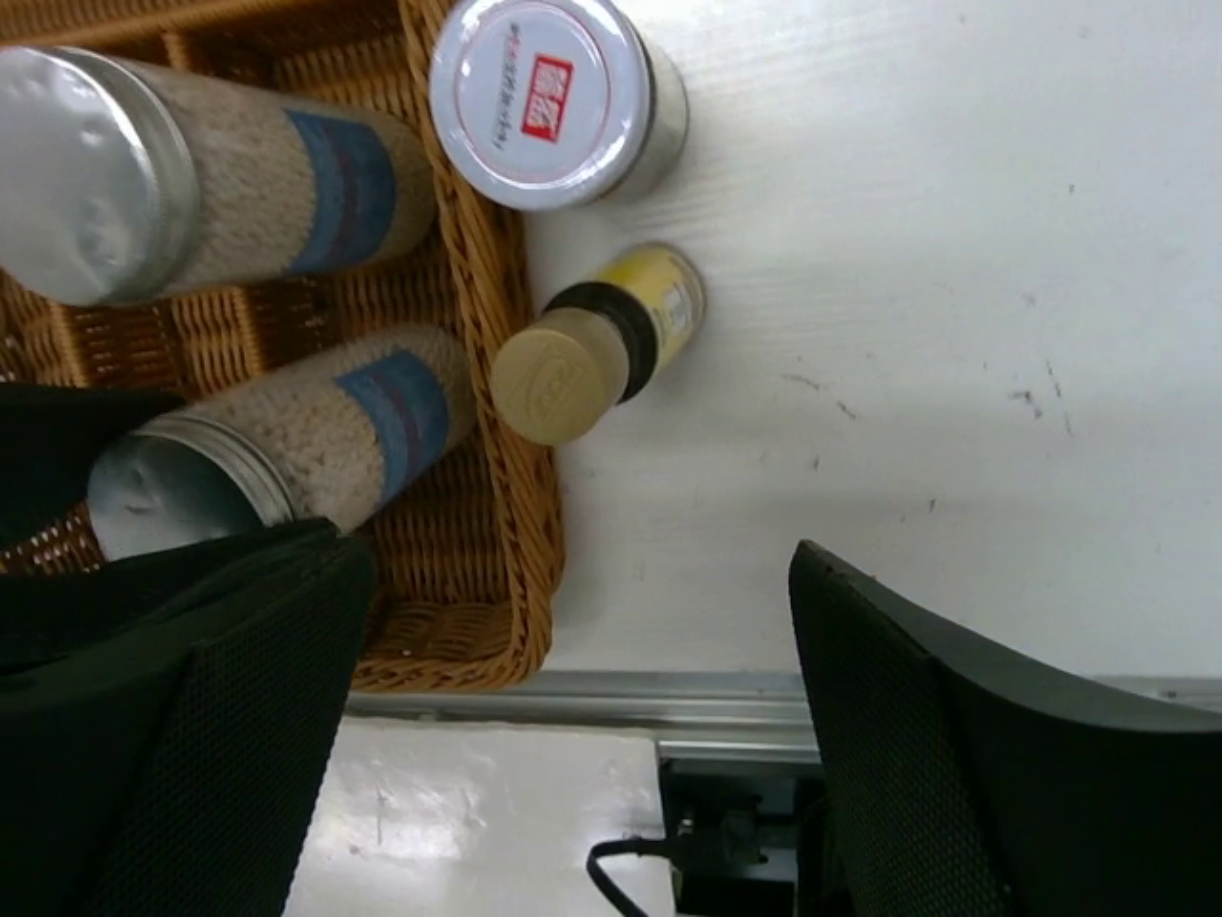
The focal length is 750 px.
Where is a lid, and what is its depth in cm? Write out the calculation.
Location: (541, 85)
Endpoints: (430, 105), (650, 105)
Apparent size = 650 - 430 = 220 px
True size: about 6.2 cm
Depth = focal length * true size / apparent size = 750 * 6.2 / 220 = 21.1 cm
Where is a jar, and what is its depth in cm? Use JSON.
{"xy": [155, 182], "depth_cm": 17.2}
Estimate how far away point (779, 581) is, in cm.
34.2
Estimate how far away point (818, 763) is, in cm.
36.9
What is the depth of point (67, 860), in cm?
6.8
